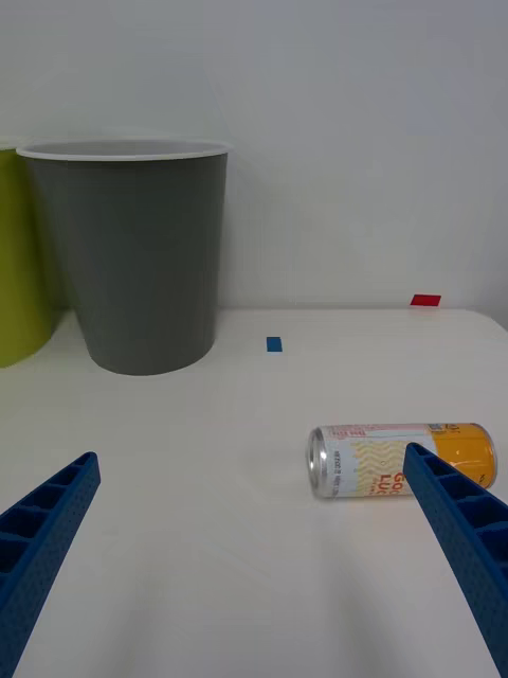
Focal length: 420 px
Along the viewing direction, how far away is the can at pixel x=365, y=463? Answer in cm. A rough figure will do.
Somewhere near 30 cm.

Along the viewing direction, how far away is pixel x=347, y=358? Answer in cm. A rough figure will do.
Somewhere near 50 cm.

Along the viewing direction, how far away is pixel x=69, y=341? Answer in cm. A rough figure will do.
Somewhere near 52 cm.

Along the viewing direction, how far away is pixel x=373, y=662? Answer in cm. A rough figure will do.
Somewhere near 23 cm.

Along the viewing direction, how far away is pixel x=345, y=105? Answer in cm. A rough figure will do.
Somewhere near 49 cm.

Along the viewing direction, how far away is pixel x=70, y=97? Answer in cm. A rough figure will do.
Somewhere near 48 cm.

